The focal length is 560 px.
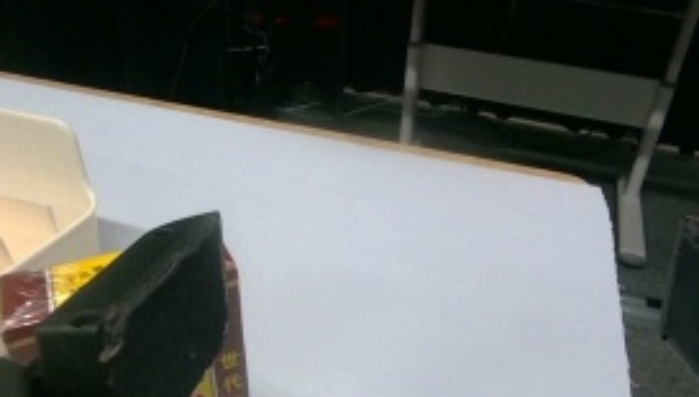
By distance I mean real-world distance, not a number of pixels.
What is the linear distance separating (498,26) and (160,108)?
63.33 inches

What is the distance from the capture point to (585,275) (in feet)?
1.20

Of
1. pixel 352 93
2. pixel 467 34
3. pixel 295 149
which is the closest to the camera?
pixel 295 149

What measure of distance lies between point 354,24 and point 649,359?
1.51 metres

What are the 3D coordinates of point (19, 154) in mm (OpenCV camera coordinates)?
(-187, -24, 330)

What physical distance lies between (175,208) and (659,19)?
73.44 inches

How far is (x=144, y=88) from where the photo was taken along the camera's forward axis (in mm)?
1744

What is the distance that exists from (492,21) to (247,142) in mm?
1631

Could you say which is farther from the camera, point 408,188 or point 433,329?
point 408,188

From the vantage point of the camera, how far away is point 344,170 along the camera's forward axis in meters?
0.48

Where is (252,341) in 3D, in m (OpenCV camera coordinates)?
(-0.052, 0.078, 0.305)

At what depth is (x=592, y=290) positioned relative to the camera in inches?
13.89

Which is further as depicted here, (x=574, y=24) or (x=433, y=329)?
(x=574, y=24)

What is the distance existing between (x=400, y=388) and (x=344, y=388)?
2.9cm

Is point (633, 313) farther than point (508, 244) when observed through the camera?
Yes

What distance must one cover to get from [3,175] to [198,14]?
1614mm

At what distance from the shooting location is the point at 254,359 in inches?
11.52

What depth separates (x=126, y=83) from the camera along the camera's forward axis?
1689mm

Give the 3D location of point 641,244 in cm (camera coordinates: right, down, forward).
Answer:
(79.5, 12.5, 145.7)

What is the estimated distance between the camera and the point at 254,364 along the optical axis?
0.29 meters

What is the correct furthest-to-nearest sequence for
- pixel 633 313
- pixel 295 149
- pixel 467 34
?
pixel 467 34 > pixel 633 313 > pixel 295 149

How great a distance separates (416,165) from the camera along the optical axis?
0.50m

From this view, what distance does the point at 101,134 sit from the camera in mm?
522
